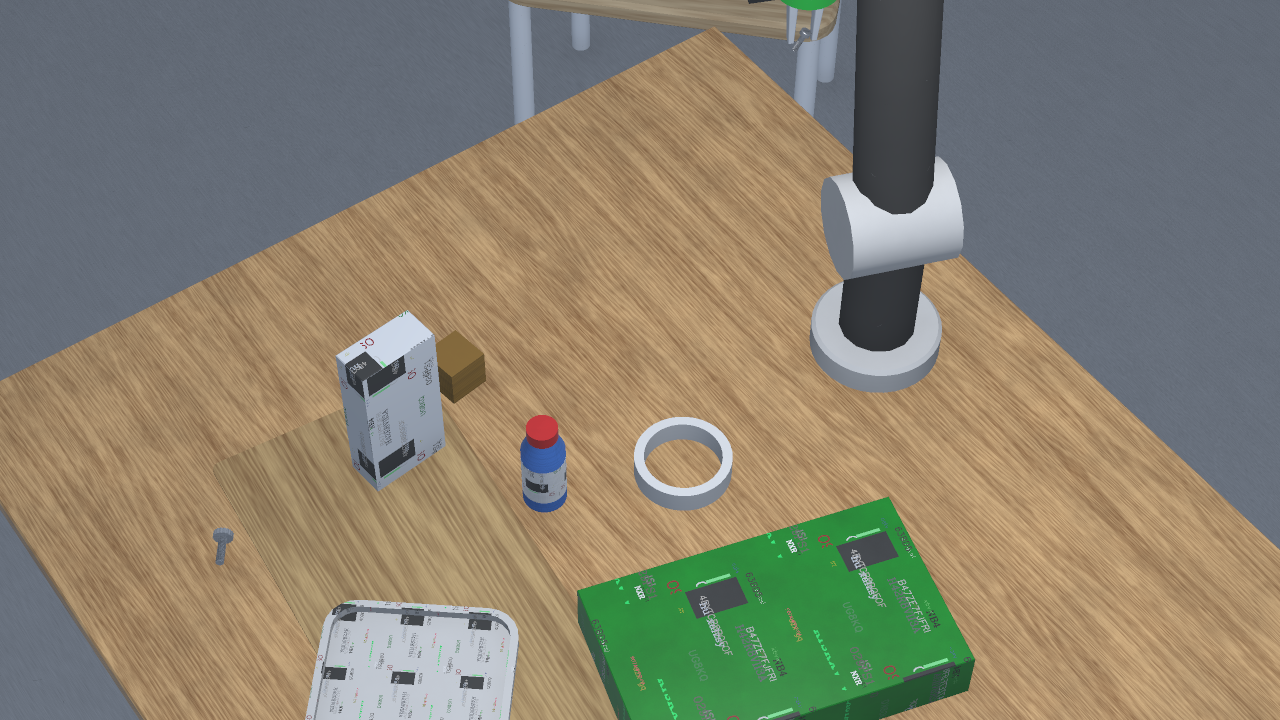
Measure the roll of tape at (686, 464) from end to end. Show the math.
Real span: about 9.3 cm
Opposite edges: (634, 464), (731, 464)
Span in the image = 731 - 634 = 97 px
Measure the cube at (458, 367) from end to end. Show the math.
Real span: about 5.7 cm
Opposite edges: (439, 341), (473, 388)
Span in the image = sqrt((473 - 439)^2 + (388 - 341)^2) = 58 px
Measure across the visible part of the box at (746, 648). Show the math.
Real span: about 31.4 cm
Opposite edges: (606, 691), (938, 591)
Span in the image = sqrt((938 - 606)^2 + (691 - 591)^2) = 347 px
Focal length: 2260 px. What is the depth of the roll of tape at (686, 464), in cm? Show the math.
Distance = focal length * real span / span in the image = 2260 * 9.3 / 97 = 216.7 cm
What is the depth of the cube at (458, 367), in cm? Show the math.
Distance = focal length * real span / span in the image = 2260 * 5.7 / 58 = 222.1 cm
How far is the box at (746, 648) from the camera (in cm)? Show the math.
Distance = focal length * real span / span in the image = 2260 * 31.4 / 347 = 204.5 cm
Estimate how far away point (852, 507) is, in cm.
209.8
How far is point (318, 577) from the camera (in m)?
2.11
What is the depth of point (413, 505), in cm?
216.2
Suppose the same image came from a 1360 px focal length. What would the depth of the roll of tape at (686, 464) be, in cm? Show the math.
Distance = focal length * real span / span in the image = 1360 * 9.3 / 97 = 130.4 cm
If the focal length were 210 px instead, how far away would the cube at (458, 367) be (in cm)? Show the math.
Distance = focal length * real span / span in the image = 210 * 5.7 / 58 = 20.6 cm
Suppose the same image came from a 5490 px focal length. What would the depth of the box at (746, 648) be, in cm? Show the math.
Distance = focal length * real span / span in the image = 5490 * 31.4 / 347 = 496.8 cm
